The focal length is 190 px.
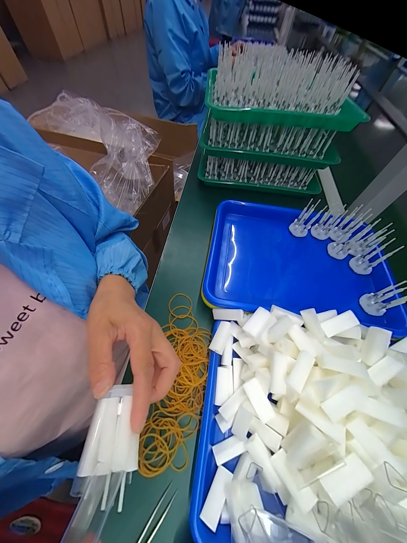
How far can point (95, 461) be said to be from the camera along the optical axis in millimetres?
134

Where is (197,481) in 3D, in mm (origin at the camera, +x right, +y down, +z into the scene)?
(-7, 240, 214)

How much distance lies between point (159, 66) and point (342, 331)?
1.267 meters

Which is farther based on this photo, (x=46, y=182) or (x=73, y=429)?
(x=73, y=429)

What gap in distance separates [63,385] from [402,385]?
409mm

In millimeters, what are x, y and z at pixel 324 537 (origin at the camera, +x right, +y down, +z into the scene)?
(112, 246, 172)

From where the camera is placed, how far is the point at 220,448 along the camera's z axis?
233 millimetres

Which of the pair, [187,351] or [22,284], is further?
[187,351]

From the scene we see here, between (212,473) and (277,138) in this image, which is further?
(277,138)

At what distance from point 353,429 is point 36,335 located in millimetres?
338

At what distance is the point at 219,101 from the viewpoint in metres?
0.372

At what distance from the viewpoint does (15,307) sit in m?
0.169

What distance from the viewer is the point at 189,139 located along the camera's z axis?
850 millimetres

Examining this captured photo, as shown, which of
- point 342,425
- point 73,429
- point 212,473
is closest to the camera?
point 342,425

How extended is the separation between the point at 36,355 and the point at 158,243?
0.612 m

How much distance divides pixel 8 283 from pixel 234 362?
0.277 m

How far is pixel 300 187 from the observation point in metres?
0.502

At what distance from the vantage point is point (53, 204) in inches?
8.22

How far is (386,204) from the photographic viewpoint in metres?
0.370

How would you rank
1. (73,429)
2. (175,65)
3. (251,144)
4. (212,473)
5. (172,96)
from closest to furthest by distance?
(212,473)
(73,429)
(251,144)
(175,65)
(172,96)

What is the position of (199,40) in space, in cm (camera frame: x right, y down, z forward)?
(-1.8, -102.5, 82.7)

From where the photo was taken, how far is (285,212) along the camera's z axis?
398 millimetres

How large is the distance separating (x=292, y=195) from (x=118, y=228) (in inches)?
17.48
